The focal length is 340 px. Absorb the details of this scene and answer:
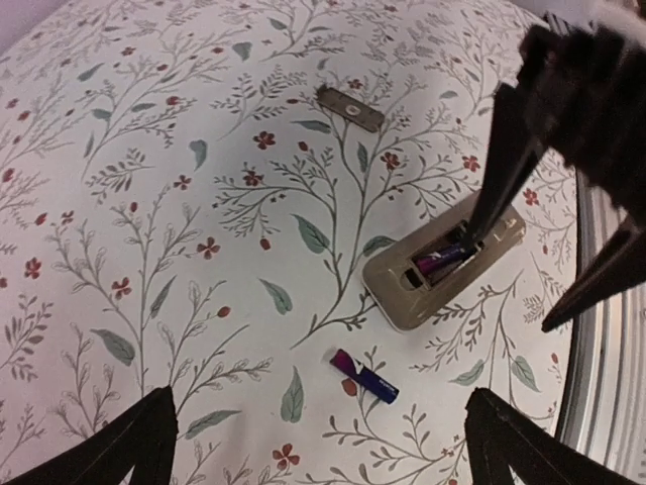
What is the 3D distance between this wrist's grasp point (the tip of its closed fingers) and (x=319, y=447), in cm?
9.7

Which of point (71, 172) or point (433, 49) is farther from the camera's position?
point (433, 49)

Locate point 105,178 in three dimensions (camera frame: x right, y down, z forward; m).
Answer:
(-0.159, -0.044, 0.219)

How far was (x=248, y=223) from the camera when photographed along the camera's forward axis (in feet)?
0.714

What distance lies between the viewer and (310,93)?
0.274 m

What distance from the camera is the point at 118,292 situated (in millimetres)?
188

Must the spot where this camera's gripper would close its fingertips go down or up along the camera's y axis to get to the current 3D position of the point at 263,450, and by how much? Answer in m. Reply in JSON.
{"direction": "down", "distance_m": 0.064}

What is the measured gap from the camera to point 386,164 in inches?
9.89

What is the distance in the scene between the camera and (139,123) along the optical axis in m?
0.243

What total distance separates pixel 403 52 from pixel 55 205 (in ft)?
1.159

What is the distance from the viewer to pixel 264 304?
7.78 inches

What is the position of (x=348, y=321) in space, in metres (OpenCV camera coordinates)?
(0.017, 0.049, 0.199)

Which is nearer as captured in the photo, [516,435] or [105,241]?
[516,435]

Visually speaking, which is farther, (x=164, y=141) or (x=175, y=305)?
(x=164, y=141)

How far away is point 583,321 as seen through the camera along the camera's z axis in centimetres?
21.9

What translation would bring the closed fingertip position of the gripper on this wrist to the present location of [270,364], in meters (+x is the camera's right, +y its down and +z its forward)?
(-0.029, 0.019, 0.090)

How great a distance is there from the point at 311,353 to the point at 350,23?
33.9 cm

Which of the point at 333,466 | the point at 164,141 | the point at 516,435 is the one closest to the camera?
the point at 516,435

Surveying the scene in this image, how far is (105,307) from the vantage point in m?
0.183

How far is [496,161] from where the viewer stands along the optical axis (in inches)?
4.87

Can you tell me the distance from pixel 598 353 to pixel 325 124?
29.2 centimetres

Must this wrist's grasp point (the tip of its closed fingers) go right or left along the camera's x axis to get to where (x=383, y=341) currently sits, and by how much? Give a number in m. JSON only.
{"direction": "right", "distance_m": 0.037}

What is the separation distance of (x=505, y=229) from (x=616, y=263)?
12.4cm

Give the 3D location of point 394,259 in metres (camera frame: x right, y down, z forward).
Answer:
(0.043, 0.012, 0.197)

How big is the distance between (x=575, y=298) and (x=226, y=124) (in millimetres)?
250

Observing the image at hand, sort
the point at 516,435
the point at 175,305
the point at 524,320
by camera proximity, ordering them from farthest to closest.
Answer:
the point at 524,320 → the point at 175,305 → the point at 516,435

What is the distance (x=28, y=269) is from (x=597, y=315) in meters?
0.441
